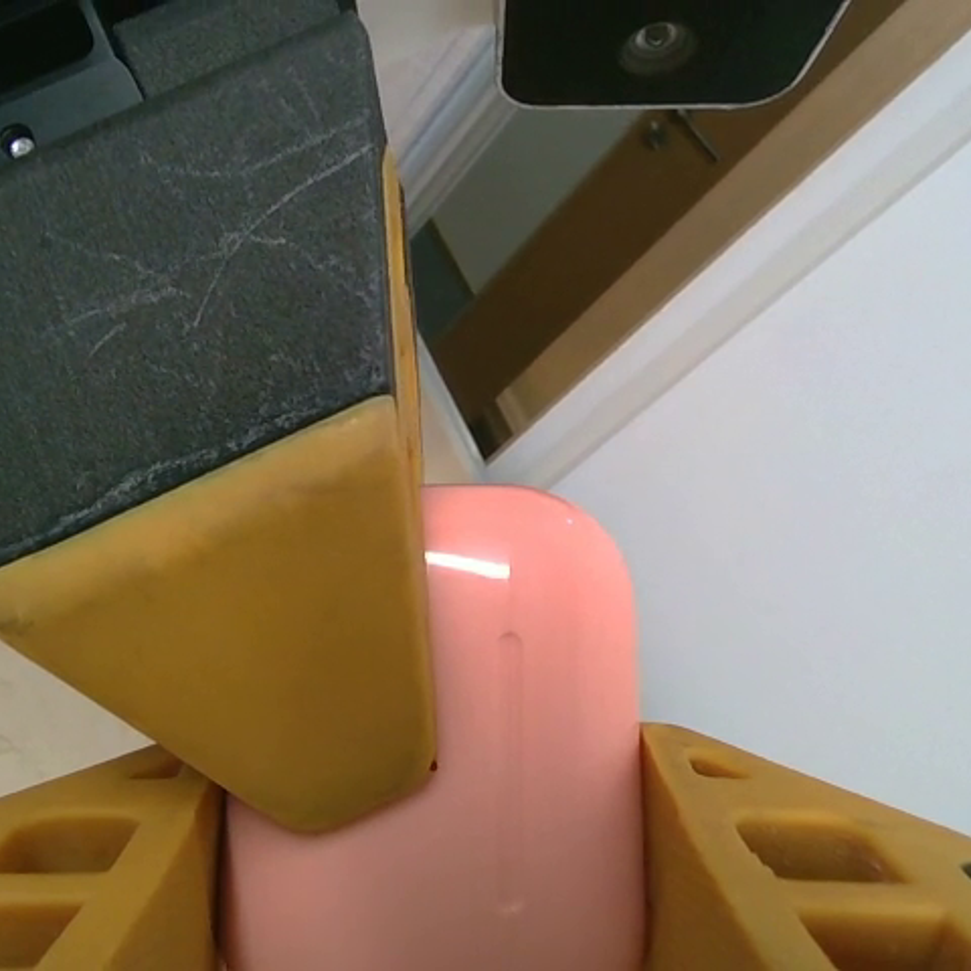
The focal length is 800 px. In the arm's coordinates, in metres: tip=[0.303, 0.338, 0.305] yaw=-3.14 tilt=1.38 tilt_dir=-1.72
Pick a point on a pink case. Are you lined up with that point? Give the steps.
Pink case: pixel (506, 868)
Spot straight below the gripper: (438, 768)
Offset right in the picture ≈ 0.000 m
Offset up in the picture ≈ -0.015 m
Picture right, in the arm's axes = (cos(yaw), sin(yaw)) = (cos(-3.14), sin(-3.14)) = (-1.000, -0.002)
Picture up, in the arm's axes = (-sin(yaw), cos(yaw)) = (0.002, -1.000)
Move = offset right * picture right + offset up * picture up = 0.000 * (-1.000, -0.002) + (-0.015) * (0.002, -1.000) = (0.000, 0.015) m
Goal = tip + move = (0.303, 0.338) + (0.000, 0.015) = (0.303, 0.353) m
Distance to move = sqrt(0.000^2 + 0.015^2) = 0.015 m
Lined up (within 0.02 m)? 0.015 < 0.02, so yes
